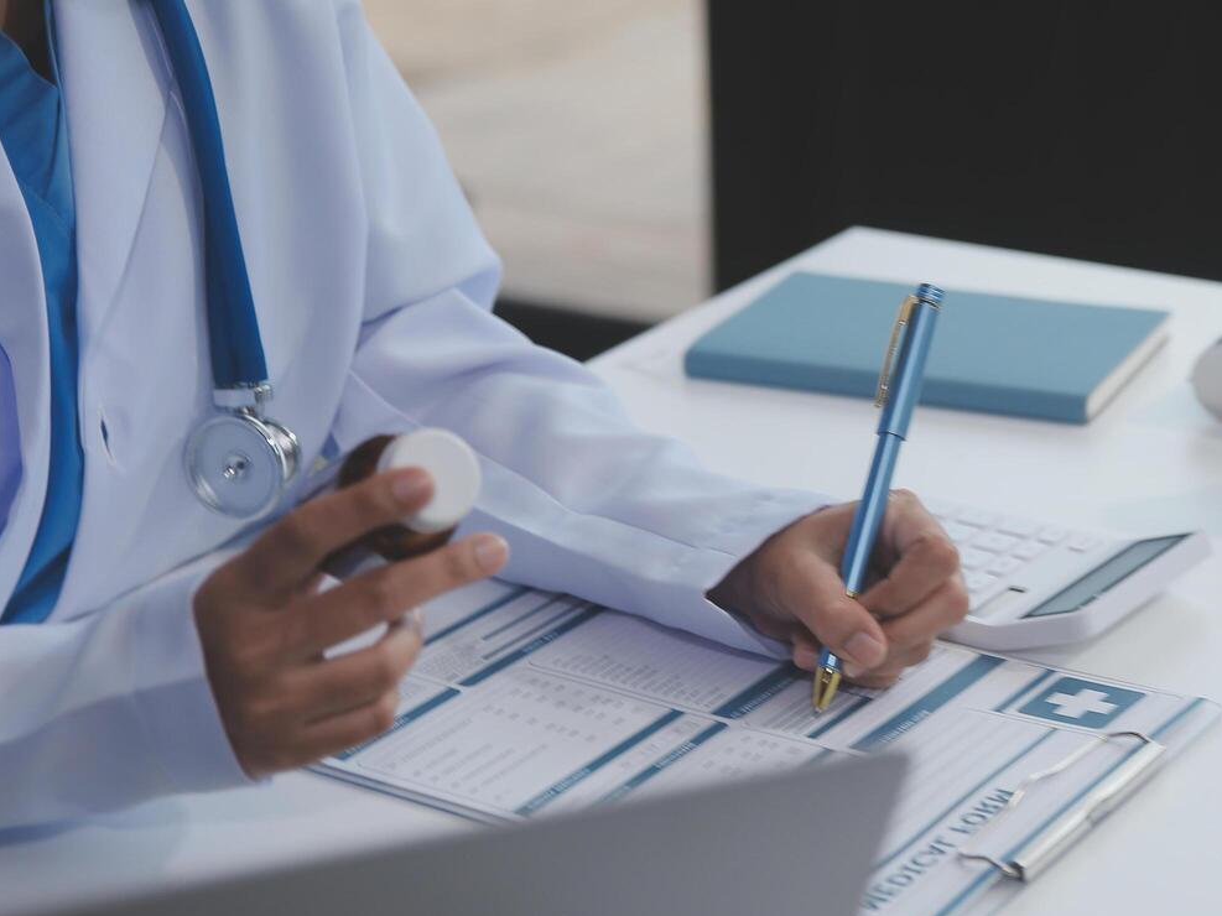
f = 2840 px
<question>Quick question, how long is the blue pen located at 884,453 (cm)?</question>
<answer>~15.3 centimetres</answer>
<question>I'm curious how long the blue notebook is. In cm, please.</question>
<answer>~19.4 centimetres</answer>
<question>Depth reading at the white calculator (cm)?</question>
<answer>~101.3 centimetres</answer>
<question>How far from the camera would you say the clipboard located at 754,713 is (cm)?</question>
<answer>~93.3 centimetres</answer>
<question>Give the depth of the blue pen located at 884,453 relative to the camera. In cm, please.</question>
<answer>~98.1 centimetres</answer>
